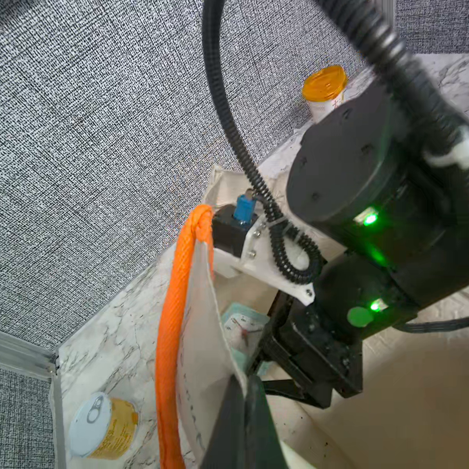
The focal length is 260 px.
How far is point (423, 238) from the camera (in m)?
0.12
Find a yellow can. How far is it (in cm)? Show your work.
Location: (104, 424)
Edge pixels: (74, 418), (132, 439)
Apparent span = sqrt((132 - 74)^2 + (439 - 418)^2) = 62 px
Real span: about 8.8 cm
Depth = focal length * real span / apparent span = 260 * 8.8 / 62 = 36.9 cm
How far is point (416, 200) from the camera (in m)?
0.11
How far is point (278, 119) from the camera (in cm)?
69.3
